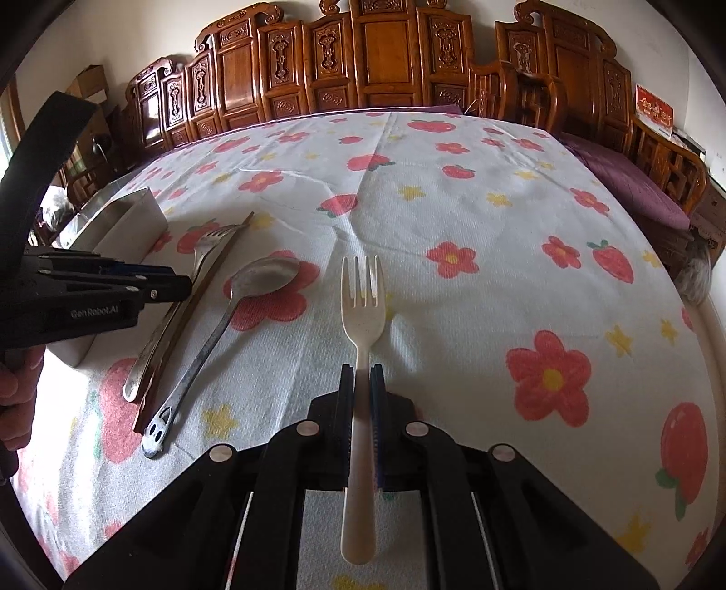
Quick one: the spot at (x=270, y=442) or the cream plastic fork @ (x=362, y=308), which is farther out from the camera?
The cream plastic fork @ (x=362, y=308) sits farther back.
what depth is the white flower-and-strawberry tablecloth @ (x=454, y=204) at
The camera is 8.6 in from the white flower-and-strawberry tablecloth @ (x=454, y=204).
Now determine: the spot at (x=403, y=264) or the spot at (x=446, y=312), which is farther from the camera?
I think the spot at (x=403, y=264).
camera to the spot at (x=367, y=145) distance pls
It's 12.8 in away.
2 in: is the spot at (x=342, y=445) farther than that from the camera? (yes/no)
Yes.
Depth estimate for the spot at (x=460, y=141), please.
The spot at (x=460, y=141) sits about 12.7 in away.
